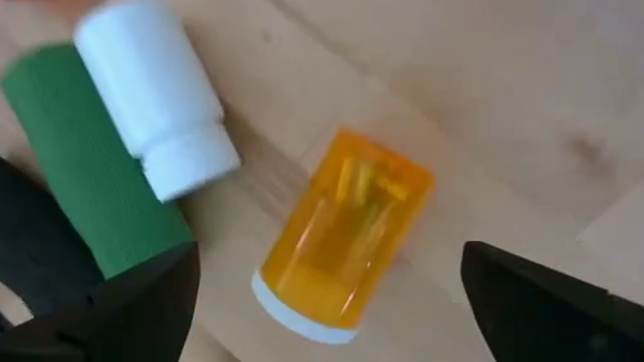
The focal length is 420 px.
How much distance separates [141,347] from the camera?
71mm

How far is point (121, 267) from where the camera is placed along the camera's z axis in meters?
0.165

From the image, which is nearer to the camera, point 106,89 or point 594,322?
point 594,322

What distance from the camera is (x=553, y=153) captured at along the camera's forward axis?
6.40 inches

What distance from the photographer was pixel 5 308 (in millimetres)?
221

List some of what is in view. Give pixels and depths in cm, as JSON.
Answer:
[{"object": "small orange bottle", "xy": [347, 235], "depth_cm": 15.2}]

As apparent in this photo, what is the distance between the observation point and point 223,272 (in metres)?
0.198

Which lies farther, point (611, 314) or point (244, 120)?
point (244, 120)

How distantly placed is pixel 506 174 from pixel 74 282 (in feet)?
0.627

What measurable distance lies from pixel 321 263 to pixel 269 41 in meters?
0.091

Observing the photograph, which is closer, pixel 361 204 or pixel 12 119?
pixel 361 204

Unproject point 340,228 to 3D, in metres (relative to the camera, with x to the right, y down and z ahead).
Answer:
(0.006, 0.017, 0.152)

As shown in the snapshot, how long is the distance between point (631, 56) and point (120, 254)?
20.2 cm

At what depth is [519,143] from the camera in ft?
0.537

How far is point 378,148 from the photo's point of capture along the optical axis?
0.506 ft

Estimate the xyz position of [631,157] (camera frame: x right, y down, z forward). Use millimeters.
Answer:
(111, -8, 158)

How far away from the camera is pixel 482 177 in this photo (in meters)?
0.169

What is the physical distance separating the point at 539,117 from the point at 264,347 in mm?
158
